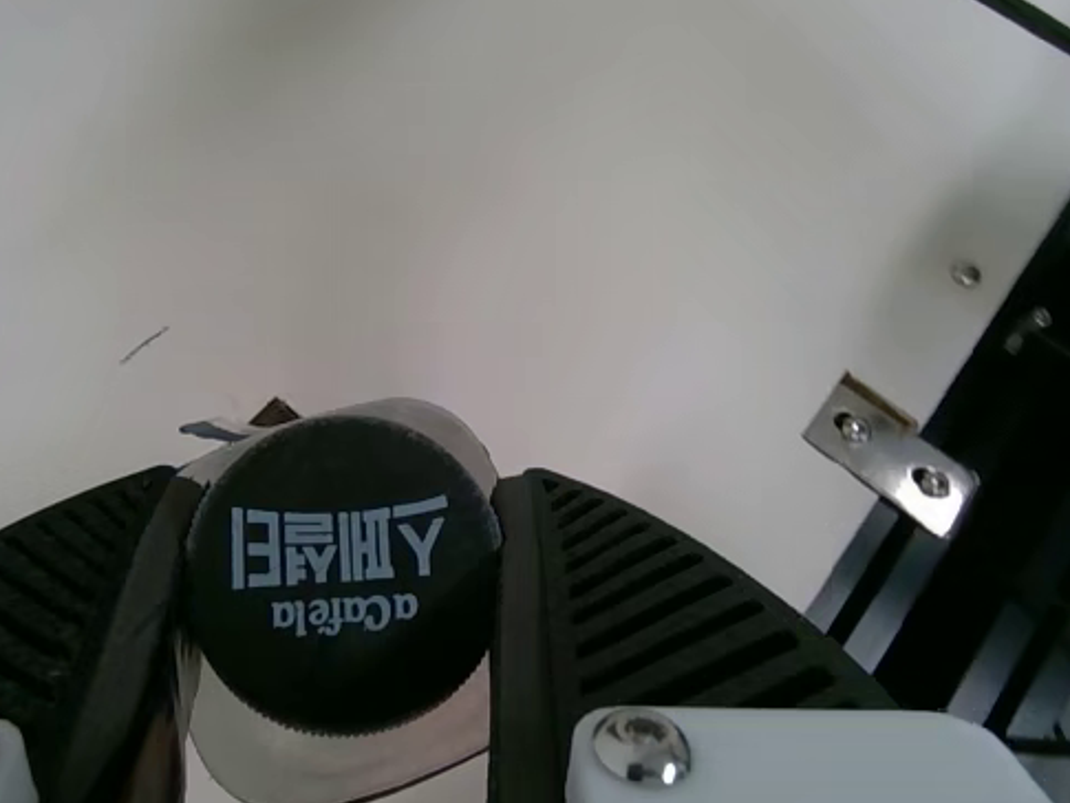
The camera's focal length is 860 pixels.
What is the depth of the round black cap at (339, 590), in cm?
10.7
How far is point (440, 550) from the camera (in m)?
0.107
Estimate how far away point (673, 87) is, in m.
0.413
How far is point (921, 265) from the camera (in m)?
0.393
